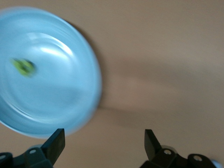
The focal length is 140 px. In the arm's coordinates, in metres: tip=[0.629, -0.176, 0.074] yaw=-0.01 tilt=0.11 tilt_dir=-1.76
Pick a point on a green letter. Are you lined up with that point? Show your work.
Green letter: pixel (23, 66)
Going straight down, the gripper lands at: (108, 112)
Offset right in the picture ≈ -0.134 m
Offset up in the picture ≈ 0.083 m
Picture right, in the arm's axes = (cos(yaw), sin(yaw)) = (cos(-0.01), sin(-0.01)) = (1.000, -0.010)
Picture up, in the arm's axes = (-sin(yaw), cos(yaw)) = (0.010, 1.000)
Move = offset right × picture right + offset up × picture up = -0.134 × (1.000, -0.010) + 0.083 × (0.010, 1.000) = (-0.133, 0.084) m
Goal = tip + move = (0.629, -0.176) + (-0.133, 0.084) = (0.496, -0.092) m
Distance to move = √((-0.133)² + 0.084²) = 0.157 m
Lined up (within 0.02 m)? 0.157 ≥ 0.02, so no
